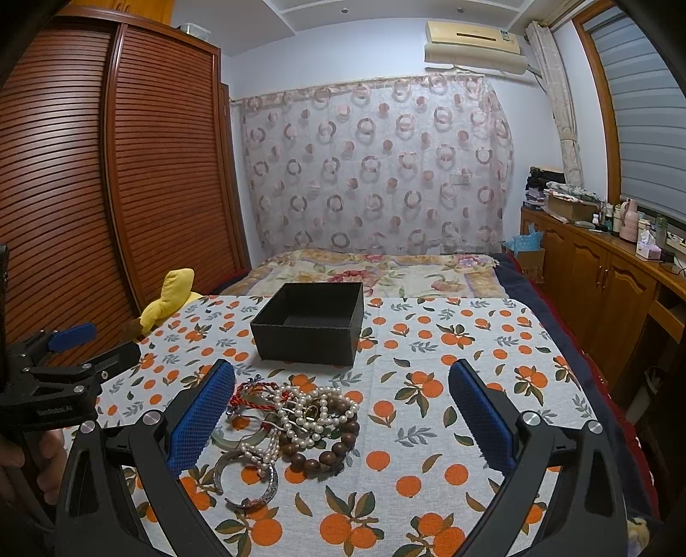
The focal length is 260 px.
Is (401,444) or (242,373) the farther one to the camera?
(242,373)

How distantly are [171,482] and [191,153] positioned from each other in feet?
4.418

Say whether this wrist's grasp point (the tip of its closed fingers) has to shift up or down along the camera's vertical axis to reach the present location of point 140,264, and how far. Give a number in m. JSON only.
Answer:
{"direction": "up", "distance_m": 0.128}

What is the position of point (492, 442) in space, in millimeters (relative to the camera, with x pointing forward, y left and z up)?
(64, -48, -49)

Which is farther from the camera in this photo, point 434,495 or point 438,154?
point 438,154

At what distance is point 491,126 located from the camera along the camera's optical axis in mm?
1572

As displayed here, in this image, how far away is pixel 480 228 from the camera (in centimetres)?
194.1

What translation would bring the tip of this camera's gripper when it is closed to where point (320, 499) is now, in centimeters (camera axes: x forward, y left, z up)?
(3.4, 1.8, -13.4)

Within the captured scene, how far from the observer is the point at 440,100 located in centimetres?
160.2

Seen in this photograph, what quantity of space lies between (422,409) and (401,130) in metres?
2.116

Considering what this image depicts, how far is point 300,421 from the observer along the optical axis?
224 mm

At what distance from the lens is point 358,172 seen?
2007 mm

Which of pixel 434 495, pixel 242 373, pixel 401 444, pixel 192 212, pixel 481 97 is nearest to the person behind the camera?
pixel 434 495

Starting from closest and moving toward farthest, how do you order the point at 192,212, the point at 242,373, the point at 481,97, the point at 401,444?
the point at 401,444, the point at 242,373, the point at 192,212, the point at 481,97

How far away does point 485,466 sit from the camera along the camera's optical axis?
0.545 ft

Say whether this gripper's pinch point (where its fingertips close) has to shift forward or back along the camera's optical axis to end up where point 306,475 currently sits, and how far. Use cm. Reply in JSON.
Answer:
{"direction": "forward", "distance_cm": 5.6}

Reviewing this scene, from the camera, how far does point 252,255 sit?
2.426 m

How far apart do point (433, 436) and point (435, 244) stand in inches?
82.85

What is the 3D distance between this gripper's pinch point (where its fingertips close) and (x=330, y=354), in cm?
18.9

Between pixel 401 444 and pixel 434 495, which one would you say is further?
pixel 401 444

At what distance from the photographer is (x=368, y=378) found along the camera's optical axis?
294mm

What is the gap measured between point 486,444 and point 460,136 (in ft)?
7.362

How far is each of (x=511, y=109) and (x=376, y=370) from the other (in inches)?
94.64

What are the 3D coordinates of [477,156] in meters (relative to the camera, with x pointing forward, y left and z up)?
(1.710, -1.084, 1.058)

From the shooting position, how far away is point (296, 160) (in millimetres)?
2045

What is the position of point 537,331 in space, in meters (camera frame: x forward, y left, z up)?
(0.317, -0.296, -0.064)

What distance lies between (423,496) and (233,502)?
15.8cm
